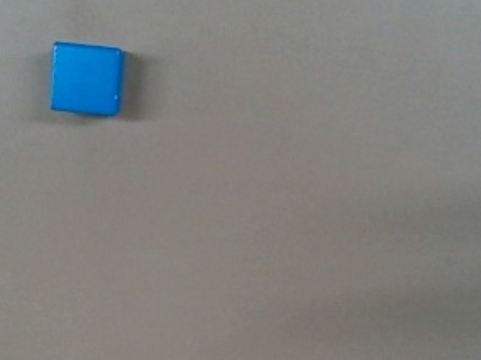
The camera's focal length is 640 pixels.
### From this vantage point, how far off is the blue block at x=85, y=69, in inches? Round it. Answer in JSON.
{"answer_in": 18}

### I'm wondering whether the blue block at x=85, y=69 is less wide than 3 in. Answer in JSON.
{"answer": true}

